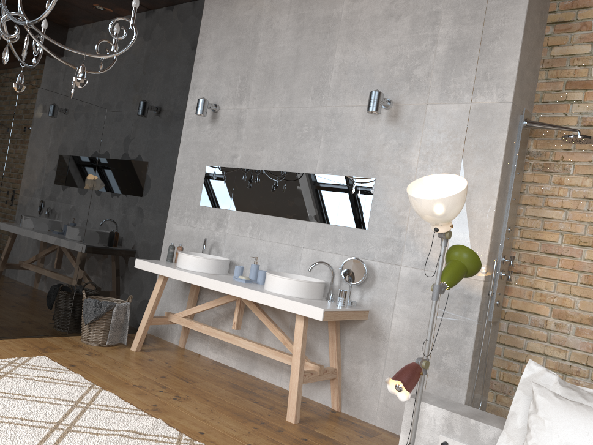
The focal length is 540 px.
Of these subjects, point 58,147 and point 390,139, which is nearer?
point 390,139

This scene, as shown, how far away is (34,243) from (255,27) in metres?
2.65

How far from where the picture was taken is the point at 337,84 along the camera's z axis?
425 centimetres

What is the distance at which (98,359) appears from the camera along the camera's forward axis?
416cm

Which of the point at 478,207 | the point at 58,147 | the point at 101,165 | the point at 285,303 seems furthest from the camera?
the point at 101,165

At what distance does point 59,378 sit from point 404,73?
314 centimetres

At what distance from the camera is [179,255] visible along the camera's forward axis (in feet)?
14.7

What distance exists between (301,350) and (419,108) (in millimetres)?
1843

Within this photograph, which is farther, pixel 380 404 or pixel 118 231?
pixel 118 231

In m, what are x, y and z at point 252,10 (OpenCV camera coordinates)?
(-0.40, -1.93, 4.96)

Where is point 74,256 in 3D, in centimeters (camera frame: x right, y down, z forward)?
(-190, 29, 465)

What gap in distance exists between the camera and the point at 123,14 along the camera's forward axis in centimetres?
474

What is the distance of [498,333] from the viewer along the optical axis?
266cm

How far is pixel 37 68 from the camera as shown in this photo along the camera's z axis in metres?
4.23

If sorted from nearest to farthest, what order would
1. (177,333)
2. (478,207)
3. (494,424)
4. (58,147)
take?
1. (494,424)
2. (478,207)
3. (58,147)
4. (177,333)

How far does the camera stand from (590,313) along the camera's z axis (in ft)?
7.95

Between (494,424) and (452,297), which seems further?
(452,297)

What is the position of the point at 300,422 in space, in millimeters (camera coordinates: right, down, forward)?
(28, 1295, 3524)

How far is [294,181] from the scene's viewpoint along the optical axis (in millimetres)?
4397

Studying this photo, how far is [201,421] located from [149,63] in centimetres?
327

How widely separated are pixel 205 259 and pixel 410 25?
7.74 ft

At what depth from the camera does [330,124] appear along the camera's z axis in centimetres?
424

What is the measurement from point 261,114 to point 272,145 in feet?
1.10
